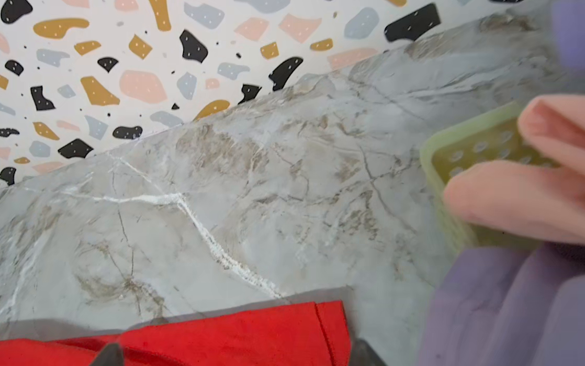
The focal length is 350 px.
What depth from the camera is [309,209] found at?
334mm

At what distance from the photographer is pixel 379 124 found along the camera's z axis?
359 millimetres

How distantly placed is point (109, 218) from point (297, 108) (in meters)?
0.259

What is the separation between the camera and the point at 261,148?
39.1 cm

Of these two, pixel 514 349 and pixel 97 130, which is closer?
pixel 514 349

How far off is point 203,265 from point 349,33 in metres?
0.288

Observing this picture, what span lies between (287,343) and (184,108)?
317 millimetres

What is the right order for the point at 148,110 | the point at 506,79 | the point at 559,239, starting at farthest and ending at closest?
the point at 148,110 > the point at 506,79 > the point at 559,239

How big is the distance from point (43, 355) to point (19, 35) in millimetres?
332

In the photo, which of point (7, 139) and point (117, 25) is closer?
point (117, 25)

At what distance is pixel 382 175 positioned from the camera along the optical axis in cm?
33.1

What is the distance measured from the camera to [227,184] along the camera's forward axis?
14.86 inches

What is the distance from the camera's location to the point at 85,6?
343 mm

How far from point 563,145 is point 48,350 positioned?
0.436 m

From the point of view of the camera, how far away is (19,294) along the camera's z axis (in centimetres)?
38.9

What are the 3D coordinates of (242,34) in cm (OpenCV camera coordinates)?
(-5.9, -16.2, 39.3)

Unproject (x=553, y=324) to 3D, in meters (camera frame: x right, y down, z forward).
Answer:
(0.084, 0.043, 0.136)

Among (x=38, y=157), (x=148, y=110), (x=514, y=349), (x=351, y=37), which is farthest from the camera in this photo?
(x=38, y=157)

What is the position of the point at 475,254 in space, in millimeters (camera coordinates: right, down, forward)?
(84, 30, 187)

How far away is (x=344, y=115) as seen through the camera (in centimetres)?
37.8

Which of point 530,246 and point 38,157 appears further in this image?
point 38,157

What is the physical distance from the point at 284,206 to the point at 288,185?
0.075 ft

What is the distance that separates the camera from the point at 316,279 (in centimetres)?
30.0
